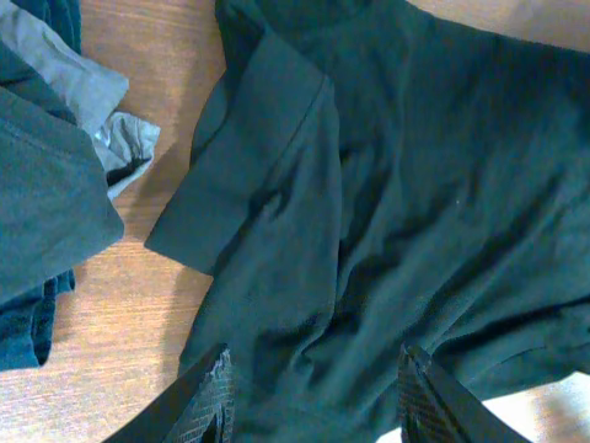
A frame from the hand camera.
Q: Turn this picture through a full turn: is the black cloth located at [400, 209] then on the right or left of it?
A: Right
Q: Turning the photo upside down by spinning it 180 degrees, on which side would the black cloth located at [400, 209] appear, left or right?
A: Left
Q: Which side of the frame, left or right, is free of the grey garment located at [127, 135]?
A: Right
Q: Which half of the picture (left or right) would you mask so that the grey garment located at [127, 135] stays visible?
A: Right
